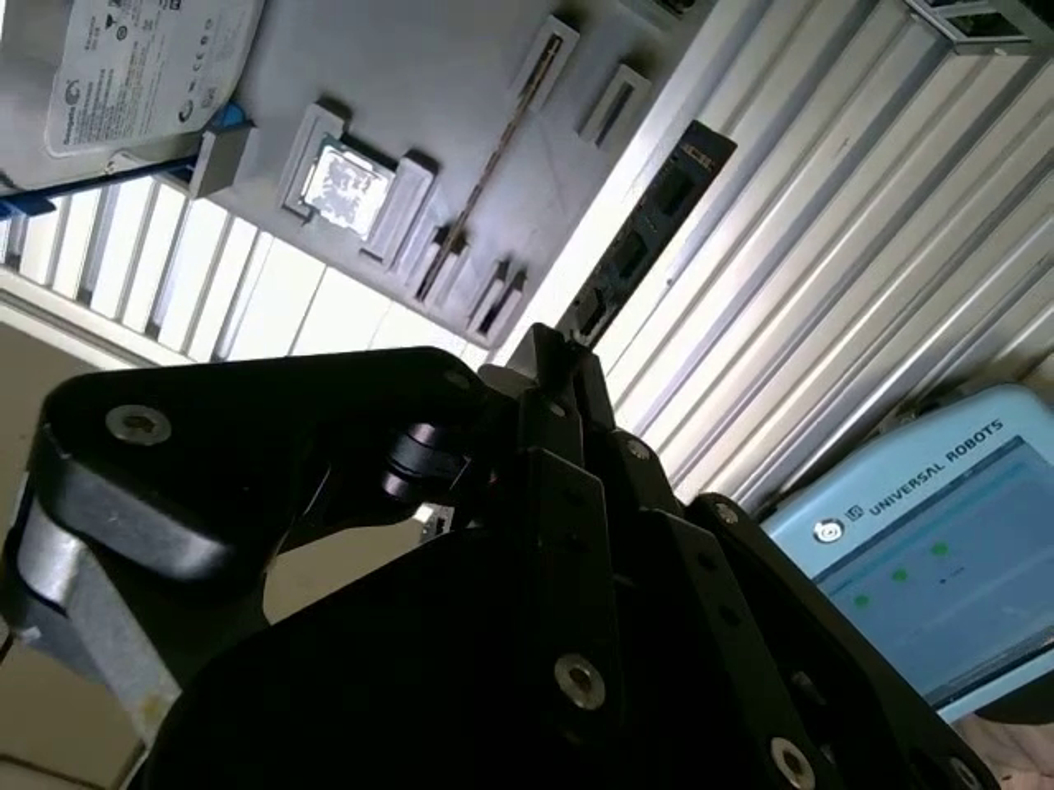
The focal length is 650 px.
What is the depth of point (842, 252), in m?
0.33
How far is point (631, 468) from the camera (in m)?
0.11
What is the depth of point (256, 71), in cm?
29.9
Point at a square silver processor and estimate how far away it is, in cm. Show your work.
Position in the image: (346, 188)
Edges: (312, 170), (381, 205)
Apparent span = sqrt((381 - 312)^2 + (205 - 170)^2) = 77 px
Real span: about 3.6 cm
Distance from the camera = focal length * real span / apparent span = 650 * 3.6 / 77 = 30.4 cm
